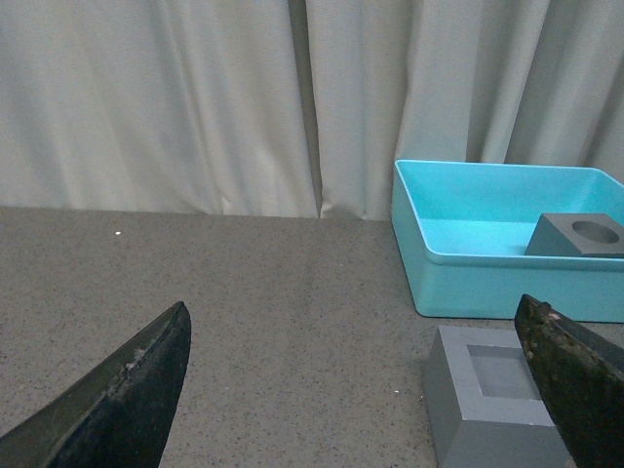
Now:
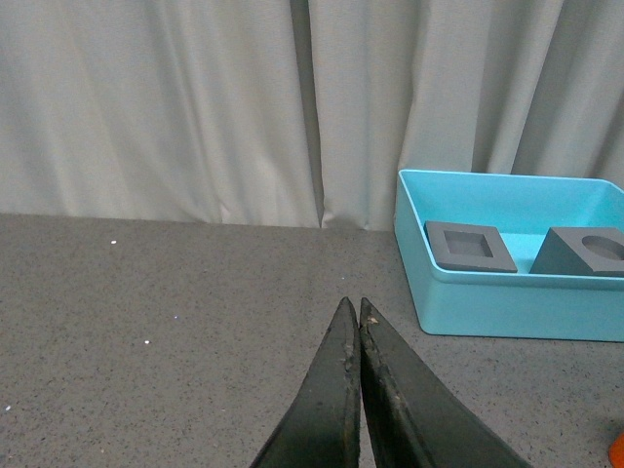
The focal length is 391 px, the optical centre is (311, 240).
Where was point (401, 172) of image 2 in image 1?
[397, 162]
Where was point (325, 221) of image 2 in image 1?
[323, 211]
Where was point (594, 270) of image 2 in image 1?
[583, 253]
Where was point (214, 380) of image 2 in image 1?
[217, 360]
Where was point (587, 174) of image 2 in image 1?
[579, 161]
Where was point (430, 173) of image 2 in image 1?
[425, 163]
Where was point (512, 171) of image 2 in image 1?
[505, 160]
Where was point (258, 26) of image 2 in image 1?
[257, 21]
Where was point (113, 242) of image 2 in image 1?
[117, 233]
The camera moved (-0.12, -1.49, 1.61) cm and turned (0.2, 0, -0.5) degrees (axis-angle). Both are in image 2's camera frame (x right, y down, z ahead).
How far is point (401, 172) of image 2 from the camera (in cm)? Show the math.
In image 1: (397, 162)
Lens distortion: small
Corrected for the turn = (397, 162) rotated by (-0.2, 0, 0.5) degrees = (398, 164)
Parallax in y = 164 - 172 = -8 px, too small to triangulate
Estimated depth ≈ 57.8 cm
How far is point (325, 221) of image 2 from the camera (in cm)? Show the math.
In image 1: (323, 211)
Lens distortion: small
Corrected for the turn = (323, 211) rotated by (-0.2, 0, 0.5) degrees = (323, 212)
Parallax in y = 212 - 221 = -9 px, too small to triangulate
Estimated depth ≈ 62.7 cm
